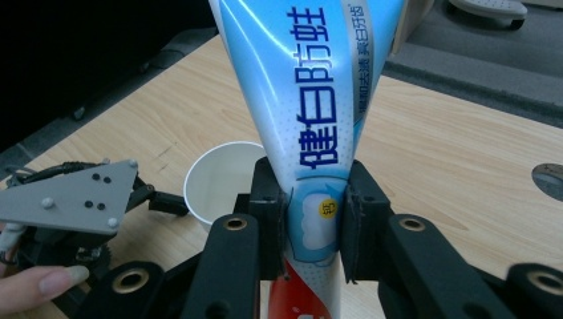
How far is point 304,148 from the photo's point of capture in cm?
8.0

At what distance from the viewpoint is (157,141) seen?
0.391m

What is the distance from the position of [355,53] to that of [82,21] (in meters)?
1.518

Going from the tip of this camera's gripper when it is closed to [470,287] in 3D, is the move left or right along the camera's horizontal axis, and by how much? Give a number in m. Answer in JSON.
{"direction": "right", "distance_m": 0.025}

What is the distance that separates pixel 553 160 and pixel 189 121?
0.444m

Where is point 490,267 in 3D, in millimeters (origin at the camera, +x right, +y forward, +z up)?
(184, 251, -95)

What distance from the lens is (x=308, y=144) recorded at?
80 mm

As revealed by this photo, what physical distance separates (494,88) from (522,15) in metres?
0.561

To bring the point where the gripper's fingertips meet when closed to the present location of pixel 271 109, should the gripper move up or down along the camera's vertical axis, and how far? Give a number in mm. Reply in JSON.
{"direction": "up", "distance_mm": 20}

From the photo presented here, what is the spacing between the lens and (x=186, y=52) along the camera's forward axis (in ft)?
5.539

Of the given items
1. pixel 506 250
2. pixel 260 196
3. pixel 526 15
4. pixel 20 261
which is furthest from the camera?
pixel 526 15

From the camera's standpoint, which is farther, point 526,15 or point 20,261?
point 526,15

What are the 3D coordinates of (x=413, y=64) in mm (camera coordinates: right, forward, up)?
(682, 1478, 487)

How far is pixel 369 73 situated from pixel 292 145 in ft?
0.099

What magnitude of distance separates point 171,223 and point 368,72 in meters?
0.282

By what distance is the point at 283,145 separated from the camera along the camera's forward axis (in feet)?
0.263

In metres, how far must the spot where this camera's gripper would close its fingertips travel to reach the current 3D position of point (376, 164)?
0.244

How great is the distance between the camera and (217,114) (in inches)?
16.35

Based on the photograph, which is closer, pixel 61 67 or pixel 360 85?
pixel 360 85

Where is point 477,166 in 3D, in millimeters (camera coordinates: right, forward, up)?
(218, 319, -9)

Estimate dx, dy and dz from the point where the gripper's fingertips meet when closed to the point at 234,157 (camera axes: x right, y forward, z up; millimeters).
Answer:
(-49, 138, 8)

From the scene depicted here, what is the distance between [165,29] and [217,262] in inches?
69.10

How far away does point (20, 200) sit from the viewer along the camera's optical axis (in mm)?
160

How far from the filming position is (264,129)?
8.1 cm

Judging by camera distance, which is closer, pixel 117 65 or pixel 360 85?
pixel 360 85

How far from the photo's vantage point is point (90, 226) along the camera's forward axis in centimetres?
17.8

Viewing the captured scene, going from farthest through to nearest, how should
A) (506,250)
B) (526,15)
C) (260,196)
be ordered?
(526,15) → (506,250) → (260,196)
